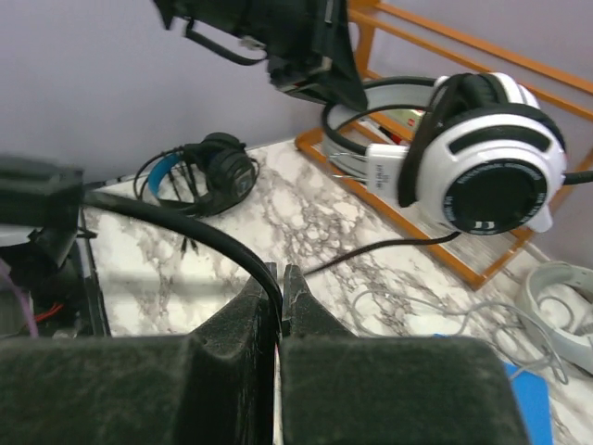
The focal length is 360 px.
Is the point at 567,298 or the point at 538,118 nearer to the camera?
the point at 538,118

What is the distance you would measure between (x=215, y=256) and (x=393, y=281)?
30.5 cm

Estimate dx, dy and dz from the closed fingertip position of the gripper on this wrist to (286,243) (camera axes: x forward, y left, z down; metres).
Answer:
(0.505, 0.017, 0.013)

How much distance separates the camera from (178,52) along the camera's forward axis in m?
0.680

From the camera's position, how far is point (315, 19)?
0.975ft

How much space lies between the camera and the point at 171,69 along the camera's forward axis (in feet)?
2.275

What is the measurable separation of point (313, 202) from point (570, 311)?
0.480 meters

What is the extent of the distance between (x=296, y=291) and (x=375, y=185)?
19.9 cm

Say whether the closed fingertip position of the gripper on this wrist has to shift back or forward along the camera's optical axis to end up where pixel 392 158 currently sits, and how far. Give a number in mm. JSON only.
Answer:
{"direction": "forward", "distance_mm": 120}

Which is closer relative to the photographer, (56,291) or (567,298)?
(56,291)

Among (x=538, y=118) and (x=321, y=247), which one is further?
(x=321, y=247)

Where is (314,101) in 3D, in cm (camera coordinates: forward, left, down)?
(36.7, -1.5, -12.5)

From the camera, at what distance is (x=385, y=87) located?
1.238 ft

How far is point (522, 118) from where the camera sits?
233 millimetres

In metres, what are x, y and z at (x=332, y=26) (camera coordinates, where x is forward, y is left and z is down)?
(0.312, -0.028, -0.172)

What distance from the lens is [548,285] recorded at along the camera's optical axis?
0.617 metres

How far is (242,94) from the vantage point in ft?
2.628

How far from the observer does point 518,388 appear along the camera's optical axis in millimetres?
491

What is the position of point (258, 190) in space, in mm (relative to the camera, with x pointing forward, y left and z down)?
(746, 83, -71)

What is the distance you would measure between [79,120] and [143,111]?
0.116 meters

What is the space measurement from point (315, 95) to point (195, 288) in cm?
36.6

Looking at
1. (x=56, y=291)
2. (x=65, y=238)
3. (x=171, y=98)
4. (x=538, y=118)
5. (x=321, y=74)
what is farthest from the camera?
(x=171, y=98)

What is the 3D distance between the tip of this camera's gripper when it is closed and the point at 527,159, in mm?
177

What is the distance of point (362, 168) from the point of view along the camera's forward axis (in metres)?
0.290

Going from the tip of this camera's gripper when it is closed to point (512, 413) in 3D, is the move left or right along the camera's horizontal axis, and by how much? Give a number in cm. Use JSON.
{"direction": "right", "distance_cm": 2.3}

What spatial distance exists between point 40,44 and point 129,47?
13.2cm

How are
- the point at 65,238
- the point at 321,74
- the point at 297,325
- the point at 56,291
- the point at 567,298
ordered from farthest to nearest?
the point at 567,298 > the point at 56,291 > the point at 65,238 > the point at 321,74 > the point at 297,325
